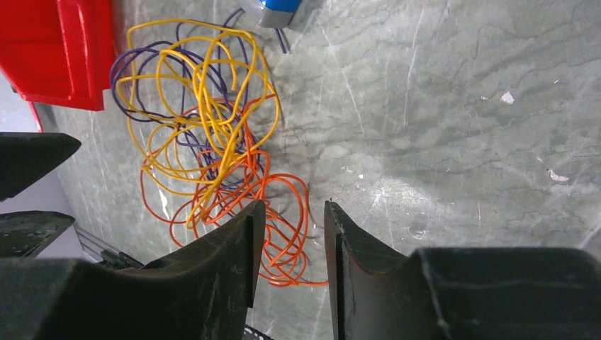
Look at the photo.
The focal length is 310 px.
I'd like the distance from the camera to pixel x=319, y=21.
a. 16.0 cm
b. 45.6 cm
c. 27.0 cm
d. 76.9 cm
a

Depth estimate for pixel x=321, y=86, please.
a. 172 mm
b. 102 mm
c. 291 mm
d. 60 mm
a

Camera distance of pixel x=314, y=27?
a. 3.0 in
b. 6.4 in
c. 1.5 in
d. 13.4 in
b

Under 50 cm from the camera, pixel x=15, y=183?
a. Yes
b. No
a

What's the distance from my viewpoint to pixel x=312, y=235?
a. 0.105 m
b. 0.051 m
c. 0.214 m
c

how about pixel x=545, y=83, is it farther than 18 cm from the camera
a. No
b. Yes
a

